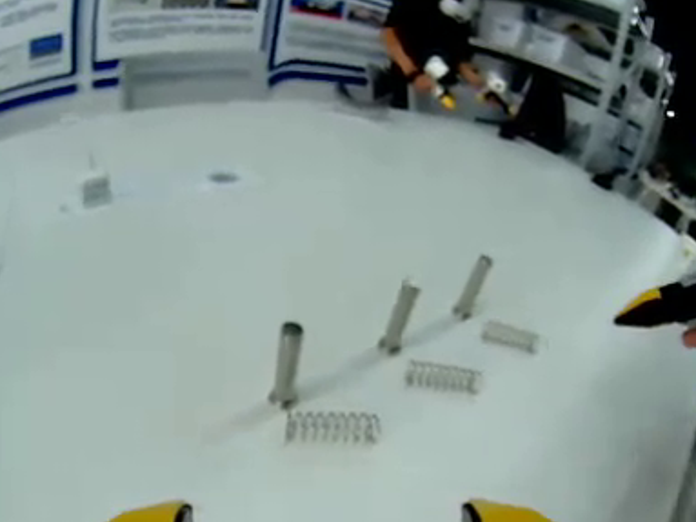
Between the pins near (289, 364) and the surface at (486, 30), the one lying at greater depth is the surface at (486, 30).
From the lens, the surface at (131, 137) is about sixty-two centimetres away.
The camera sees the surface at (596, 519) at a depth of seventeen centimetres.
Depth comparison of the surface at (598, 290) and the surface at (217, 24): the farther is the surface at (217, 24).
